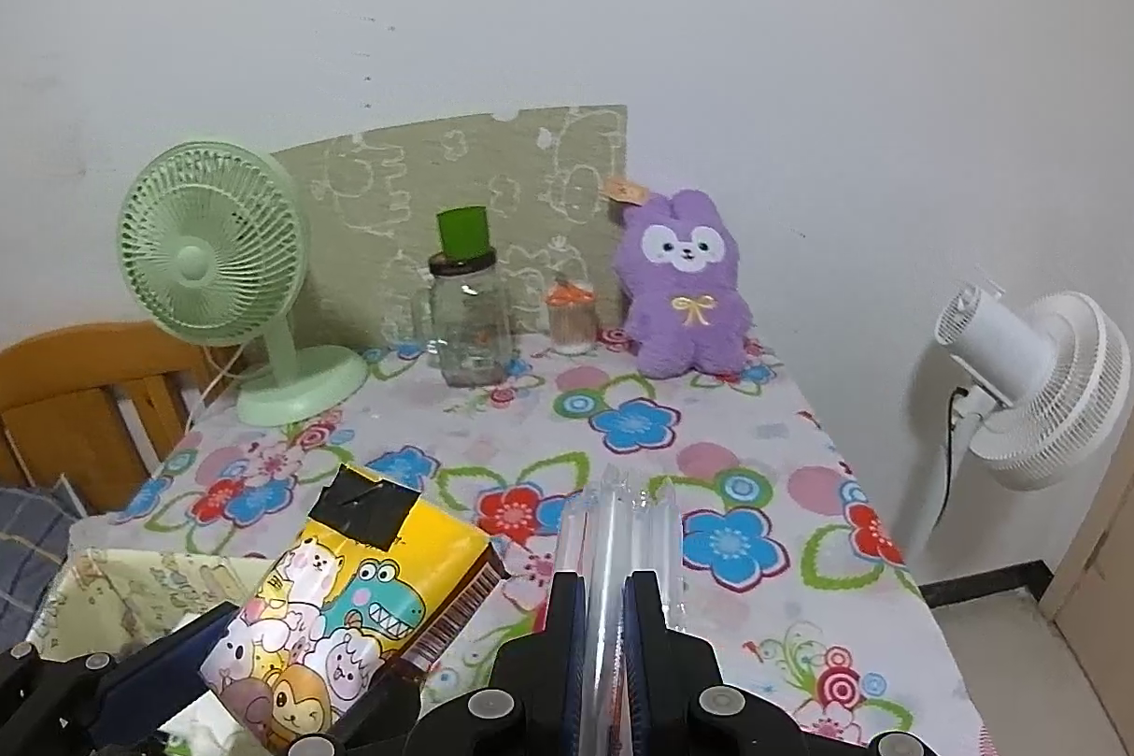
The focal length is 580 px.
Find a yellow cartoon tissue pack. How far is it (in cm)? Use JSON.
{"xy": [384, 578], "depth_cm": 12.3}
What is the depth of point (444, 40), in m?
0.520
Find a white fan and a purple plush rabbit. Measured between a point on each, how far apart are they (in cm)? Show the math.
White fan: at (1043, 406), depth ≈ 55.8 cm
Purple plush rabbit: at (675, 258), depth ≈ 58.6 cm
Offset across the image ≈ 49.3 cm
Depth offset = 58.6 − 55.8 = 2.8 cm
Straight-line distance = √(offset across the image² + depth offset²) = √(49.3² + 2.8²) = 49.4 cm
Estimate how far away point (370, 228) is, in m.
0.640
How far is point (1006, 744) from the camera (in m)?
0.841
